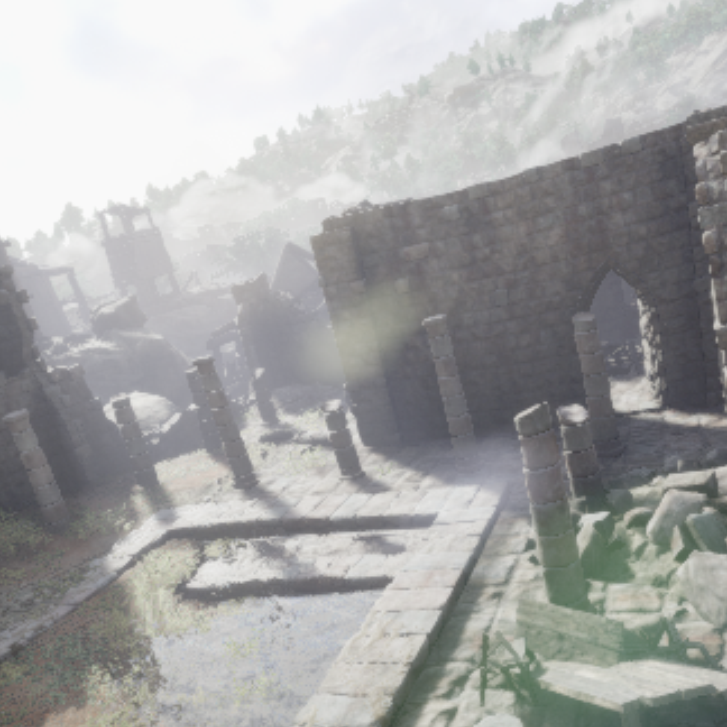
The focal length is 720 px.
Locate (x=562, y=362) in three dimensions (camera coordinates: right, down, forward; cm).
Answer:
(546, 2, 1928)

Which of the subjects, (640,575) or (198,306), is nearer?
(640,575)

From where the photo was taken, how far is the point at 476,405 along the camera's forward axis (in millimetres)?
20553

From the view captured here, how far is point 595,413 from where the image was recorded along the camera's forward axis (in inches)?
637

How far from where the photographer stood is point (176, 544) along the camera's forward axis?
18.0m

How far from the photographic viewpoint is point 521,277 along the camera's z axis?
1919 centimetres

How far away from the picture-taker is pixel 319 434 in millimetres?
23522

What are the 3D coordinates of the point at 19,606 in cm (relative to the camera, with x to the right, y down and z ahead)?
(-738, 531, 1572)

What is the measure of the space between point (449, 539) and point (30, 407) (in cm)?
1482

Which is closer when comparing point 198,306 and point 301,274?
point 301,274

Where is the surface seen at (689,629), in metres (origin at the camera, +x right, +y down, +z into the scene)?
(4.50, 3.66, 9.37)

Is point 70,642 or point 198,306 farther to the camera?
point 198,306

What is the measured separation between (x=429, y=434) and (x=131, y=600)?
9.65m

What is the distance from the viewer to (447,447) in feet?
66.6

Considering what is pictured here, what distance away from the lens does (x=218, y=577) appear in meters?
16.1

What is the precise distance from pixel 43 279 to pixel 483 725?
2152 inches

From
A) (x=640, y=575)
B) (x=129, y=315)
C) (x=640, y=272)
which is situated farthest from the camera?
(x=129, y=315)

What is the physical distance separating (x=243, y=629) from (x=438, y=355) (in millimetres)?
7719

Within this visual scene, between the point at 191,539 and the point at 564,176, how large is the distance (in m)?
13.1

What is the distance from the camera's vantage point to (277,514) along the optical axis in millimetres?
17162

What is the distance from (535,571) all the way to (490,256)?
976 cm

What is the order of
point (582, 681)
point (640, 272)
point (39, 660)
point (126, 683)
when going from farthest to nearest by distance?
point (640, 272)
point (39, 660)
point (126, 683)
point (582, 681)

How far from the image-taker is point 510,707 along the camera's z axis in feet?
29.1
